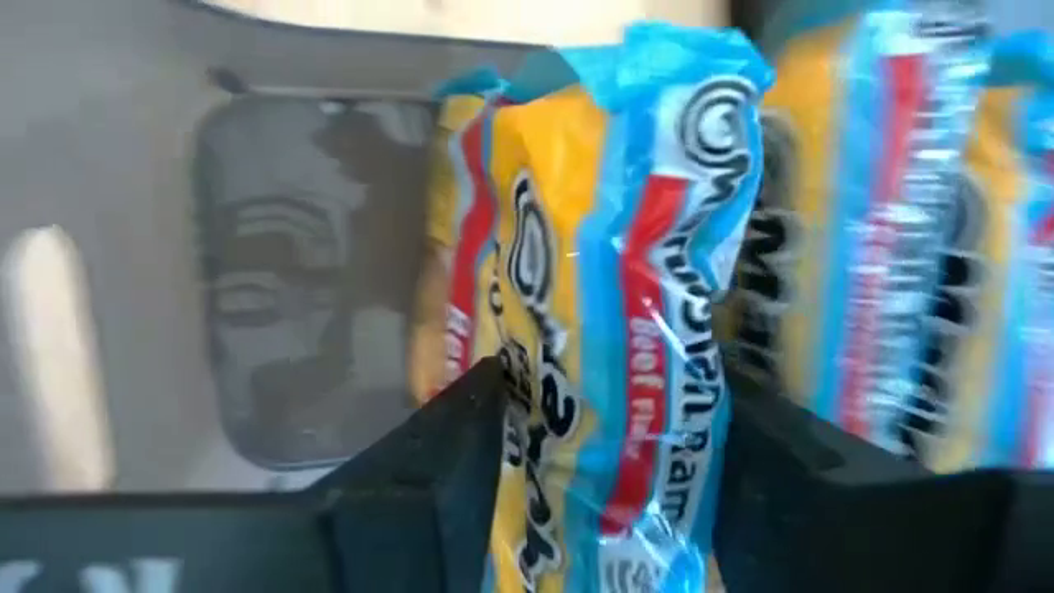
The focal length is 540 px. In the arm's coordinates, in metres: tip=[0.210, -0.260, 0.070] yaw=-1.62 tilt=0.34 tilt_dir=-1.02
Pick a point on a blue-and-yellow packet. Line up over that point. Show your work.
Blue-and-yellow packet: pixel (634, 313)
Spot straight below the gripper: (574, 387)
Gap right in the picture ≈ -0.006 m (measured in the arm's xy plane; from this camera angle, the point appears right of the landing spot)
Gap up in the picture ≈ 0.023 m
Picture right, in the arm's axes = (cos(yaw), sin(yaw)) = (cos(-1.62), sin(-1.62)) = (-0.049, -0.999)
Picture up, in the arm's axes = (-sin(yaw), cos(yaw)) = (0.999, -0.049)
Move = gap right · picture right + gap up · picture up = -0.006 · (-0.049, -0.999) + 0.023 · (0.999, -0.049) = (0.023, 0.005) m
Target = tip + move = (0.210, -0.260) + (0.023, 0.005) = (0.233, -0.255) m
Length of the move = √(0.023² + 0.005²) = 0.024 m
Lined up to begin with (within 0.02 m)? 0.024 ≥ 0.02, so no
